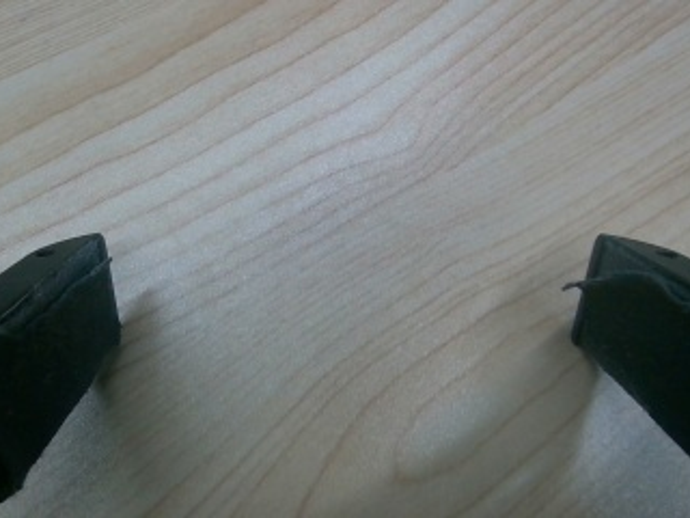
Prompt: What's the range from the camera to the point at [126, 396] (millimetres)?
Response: About 88 millimetres.

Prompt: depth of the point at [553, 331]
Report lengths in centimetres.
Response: About 10 centimetres.

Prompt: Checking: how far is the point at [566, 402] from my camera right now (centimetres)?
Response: About 10 centimetres.

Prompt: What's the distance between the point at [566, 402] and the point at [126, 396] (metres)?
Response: About 0.09 metres.

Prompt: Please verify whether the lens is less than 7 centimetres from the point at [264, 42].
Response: No.

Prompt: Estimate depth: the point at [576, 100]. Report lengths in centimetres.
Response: About 13 centimetres.

